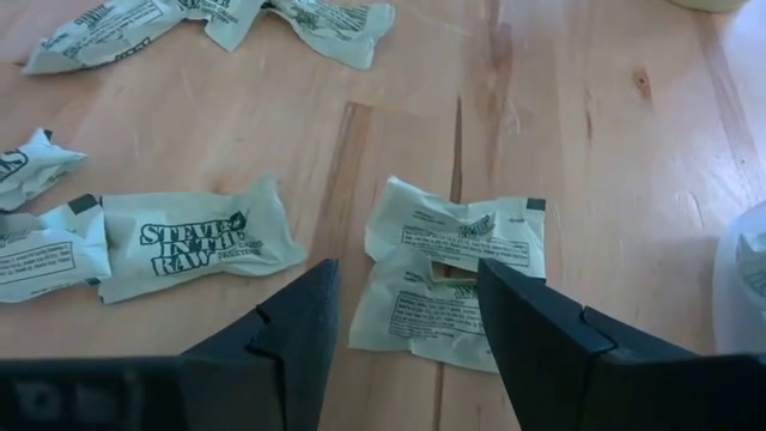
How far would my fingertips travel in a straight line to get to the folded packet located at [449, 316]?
~1.5cm.

